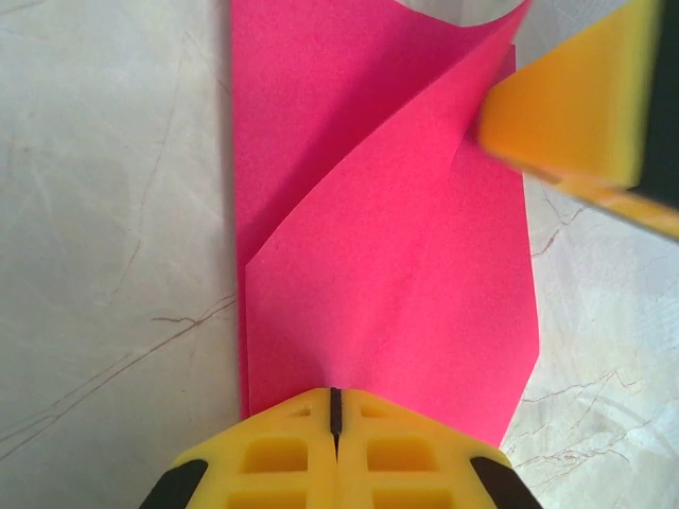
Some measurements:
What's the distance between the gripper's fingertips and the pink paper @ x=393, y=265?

About 3.6 cm.

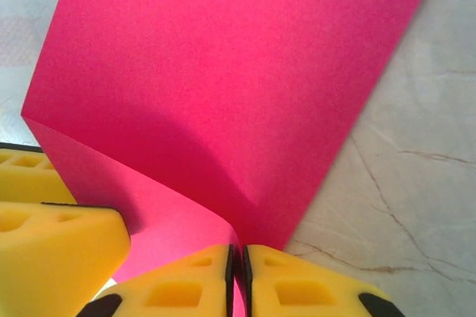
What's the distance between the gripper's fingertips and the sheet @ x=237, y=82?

About 5.1 cm.

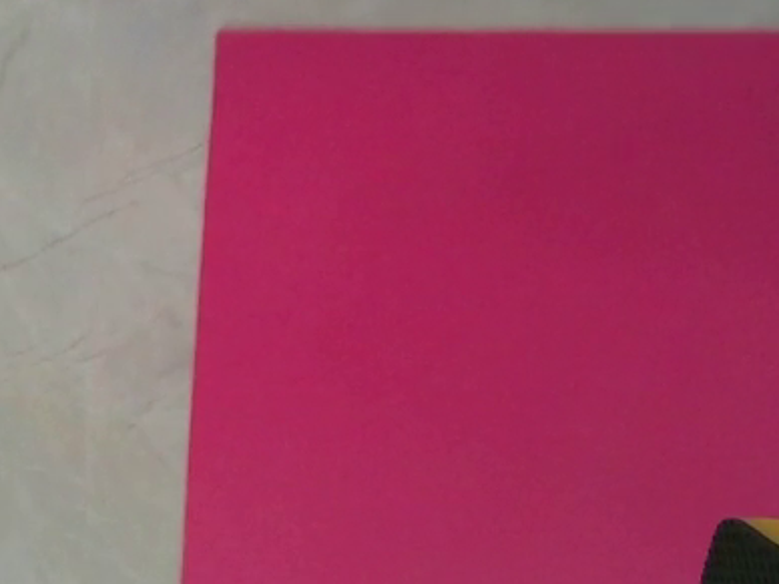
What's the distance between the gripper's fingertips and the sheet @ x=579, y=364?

About 10.2 cm.

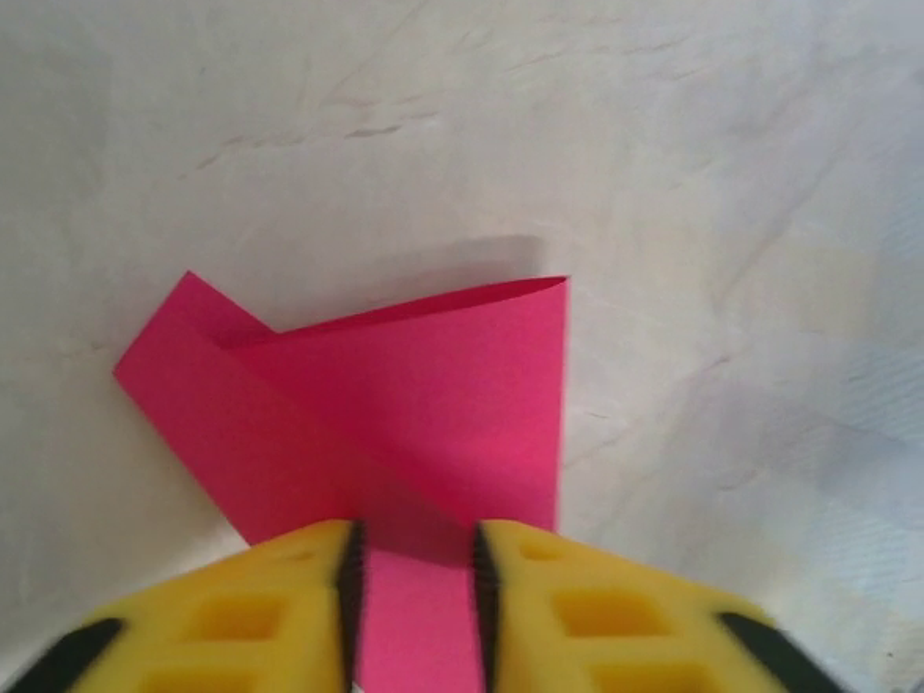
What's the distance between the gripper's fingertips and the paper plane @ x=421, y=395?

About 2.6 cm.

